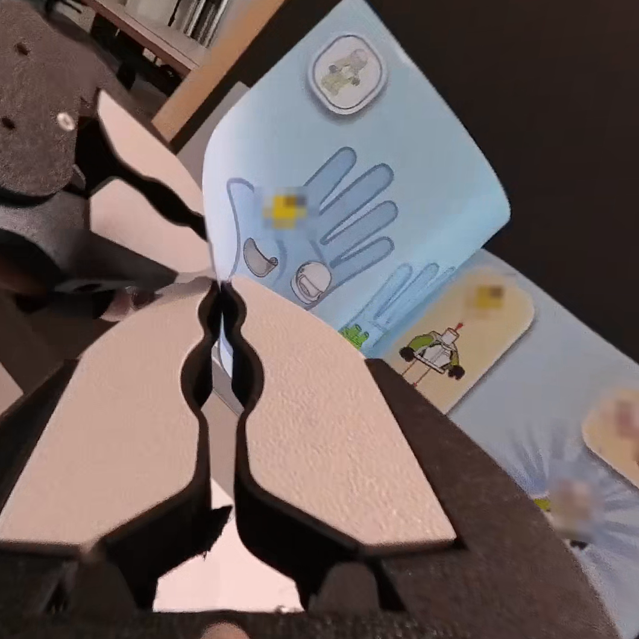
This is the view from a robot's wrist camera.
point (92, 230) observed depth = 5.4 in
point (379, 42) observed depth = 5.9 in
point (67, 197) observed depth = 5.2 in
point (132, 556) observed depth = 2.5 in
